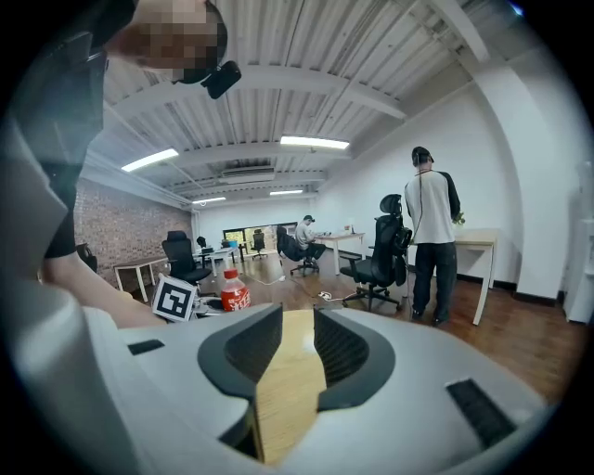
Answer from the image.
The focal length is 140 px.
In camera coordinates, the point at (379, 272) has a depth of 117.5 centimeters.
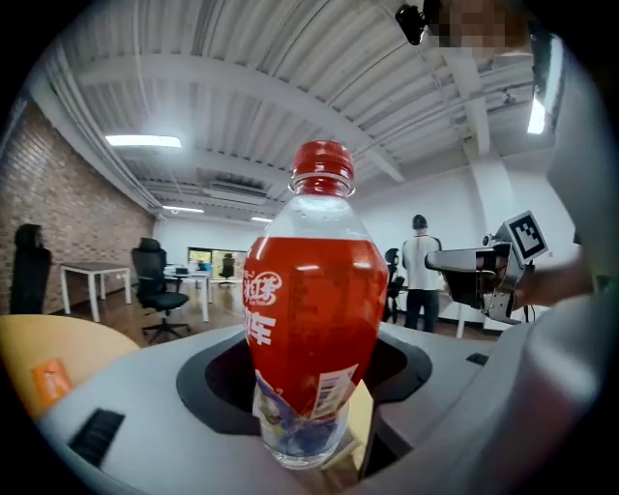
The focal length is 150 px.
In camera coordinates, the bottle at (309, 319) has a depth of 4.5 centimeters.
